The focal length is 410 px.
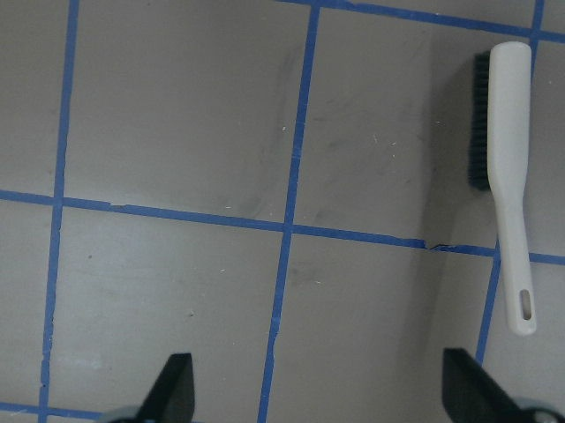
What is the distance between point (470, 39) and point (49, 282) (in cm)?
51.9

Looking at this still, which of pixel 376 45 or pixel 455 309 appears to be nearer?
pixel 376 45

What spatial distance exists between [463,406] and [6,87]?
48.6cm

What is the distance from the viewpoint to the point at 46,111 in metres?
0.422

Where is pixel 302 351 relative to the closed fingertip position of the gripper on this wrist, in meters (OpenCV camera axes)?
(0.009, 0.099, 0.303)

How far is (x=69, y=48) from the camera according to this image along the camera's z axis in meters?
0.416

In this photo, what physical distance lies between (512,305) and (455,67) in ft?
0.816

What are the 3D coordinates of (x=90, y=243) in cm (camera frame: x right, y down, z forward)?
(-20.8, 3.3, 44.0)

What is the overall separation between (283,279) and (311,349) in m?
0.087

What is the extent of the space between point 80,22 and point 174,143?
152mm

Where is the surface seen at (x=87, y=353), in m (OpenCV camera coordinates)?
(-0.218, 0.157, 0.454)

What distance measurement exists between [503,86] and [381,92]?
115 mm

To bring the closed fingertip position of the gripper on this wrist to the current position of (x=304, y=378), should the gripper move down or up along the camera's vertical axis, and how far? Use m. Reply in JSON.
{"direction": "down", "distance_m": 0.131}

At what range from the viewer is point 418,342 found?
46.8cm

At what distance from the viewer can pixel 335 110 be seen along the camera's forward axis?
1.426 feet

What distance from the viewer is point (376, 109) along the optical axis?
1.431 ft

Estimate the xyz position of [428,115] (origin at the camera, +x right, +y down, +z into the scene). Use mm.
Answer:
(155, -105, 439)

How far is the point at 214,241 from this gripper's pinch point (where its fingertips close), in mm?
299

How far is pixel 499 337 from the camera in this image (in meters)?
0.471

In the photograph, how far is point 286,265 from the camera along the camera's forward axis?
45.2cm

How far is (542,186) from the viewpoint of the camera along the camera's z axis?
0.453 meters

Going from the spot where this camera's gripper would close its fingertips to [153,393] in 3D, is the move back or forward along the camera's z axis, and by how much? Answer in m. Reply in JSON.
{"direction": "back", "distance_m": 0.043}

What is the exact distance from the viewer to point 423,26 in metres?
0.428
